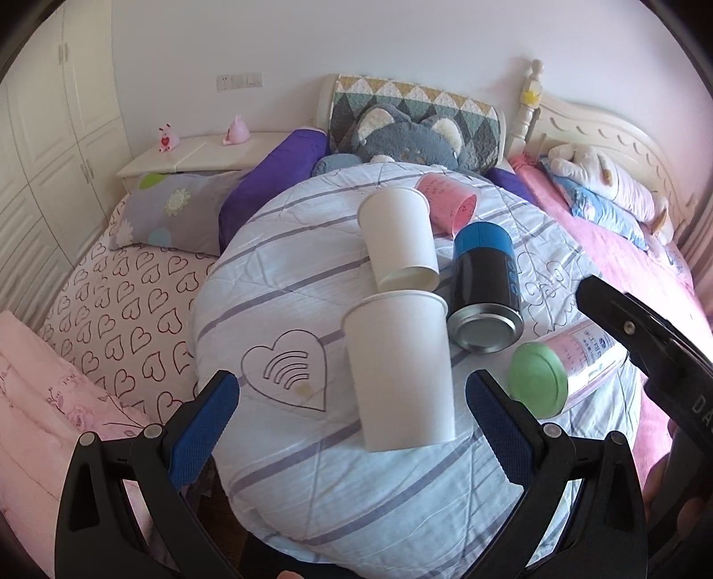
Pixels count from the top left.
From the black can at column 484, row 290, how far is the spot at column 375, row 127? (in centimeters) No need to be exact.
Going straight from the black can at column 484, row 290 to the spot at column 375, row 127 covers 83 centimeters.
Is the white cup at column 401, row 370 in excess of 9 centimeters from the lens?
Yes.
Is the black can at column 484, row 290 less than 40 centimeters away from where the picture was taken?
Yes.
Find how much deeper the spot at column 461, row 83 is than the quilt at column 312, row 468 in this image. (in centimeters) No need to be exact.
Seen from the camera, the spot at column 461, row 83 lies further off than the quilt at column 312, row 468 by about 67 centimeters.
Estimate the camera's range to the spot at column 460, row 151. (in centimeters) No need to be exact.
Along the camera's viewing axis, the spot at column 460, row 151 is 82 centimeters out.
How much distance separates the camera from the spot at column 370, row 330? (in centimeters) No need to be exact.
Seen from the camera, the spot at column 370, row 330 lies at a depth of 15 centimeters.
